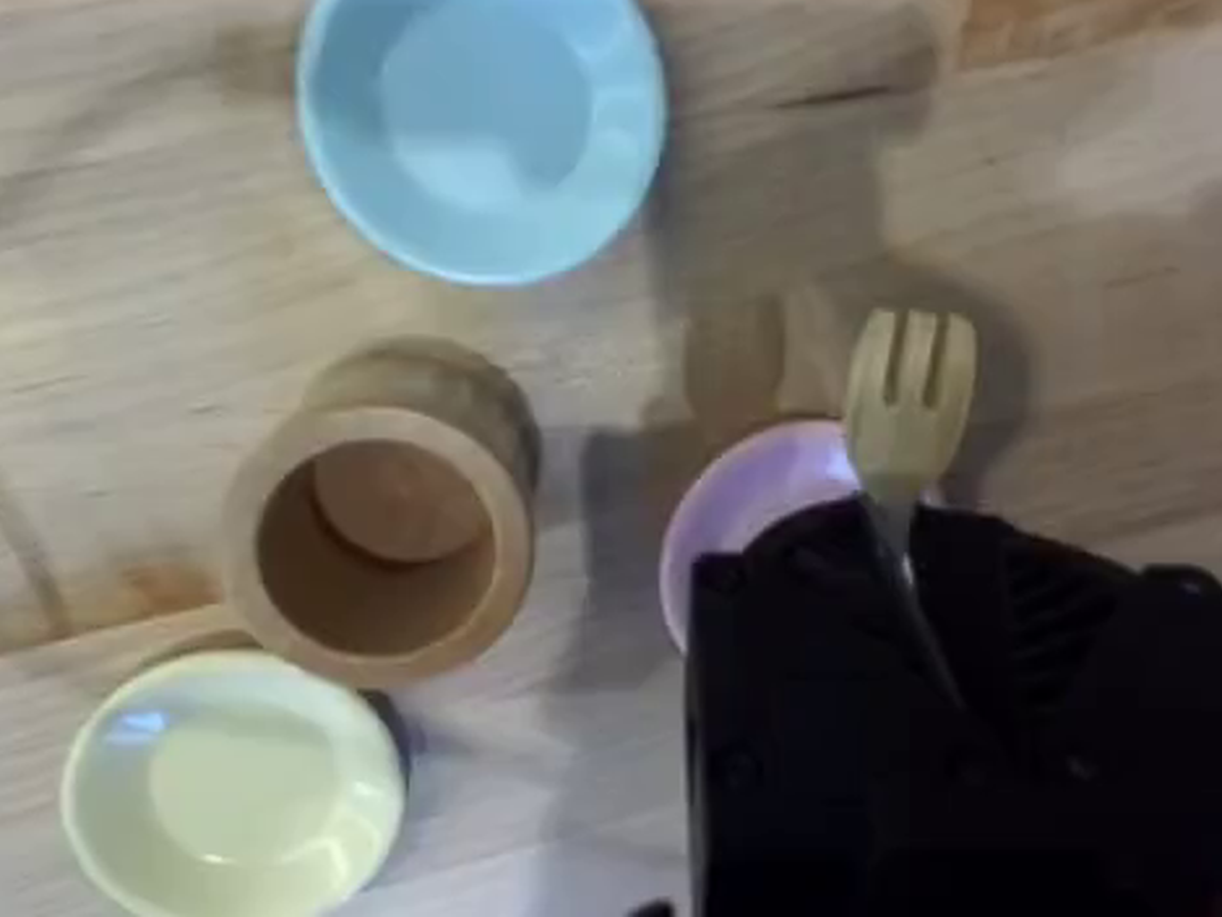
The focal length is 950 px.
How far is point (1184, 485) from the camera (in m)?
0.275
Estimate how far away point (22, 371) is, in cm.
21.4
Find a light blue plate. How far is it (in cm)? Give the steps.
Position in the image: (480, 82)
Opposite edges: (303, 131), (663, 131)
Size in the image = 663 - 303 = 360 px
Actual size ~ 7.8 cm
Depth = focal length * actual size / size in the image = 950 * 7.8 / 360 = 20.6 cm
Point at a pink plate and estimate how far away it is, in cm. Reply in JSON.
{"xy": [780, 472], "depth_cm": 24.1}
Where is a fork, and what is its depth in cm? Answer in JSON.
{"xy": [915, 352], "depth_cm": 18.9}
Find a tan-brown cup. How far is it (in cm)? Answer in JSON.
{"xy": [376, 514], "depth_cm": 22.6}
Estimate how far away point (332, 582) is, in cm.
20.5
